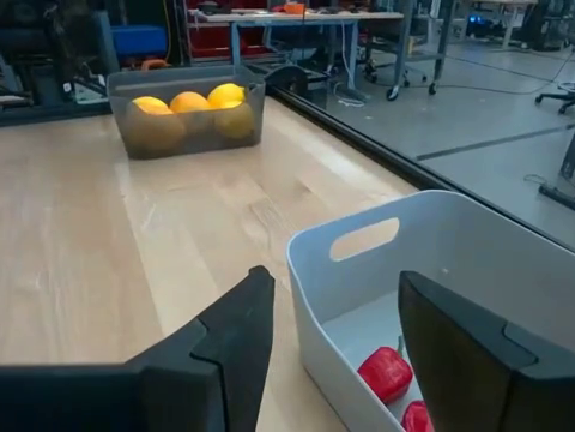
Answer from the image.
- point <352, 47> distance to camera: 3503mm.
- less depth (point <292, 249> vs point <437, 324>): Point <437, 324>.
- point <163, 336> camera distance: 263mm.
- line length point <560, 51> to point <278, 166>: 6227mm.
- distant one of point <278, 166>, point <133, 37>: Point <133, 37>.
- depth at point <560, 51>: 5029mm.
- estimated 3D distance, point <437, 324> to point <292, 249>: 137mm.
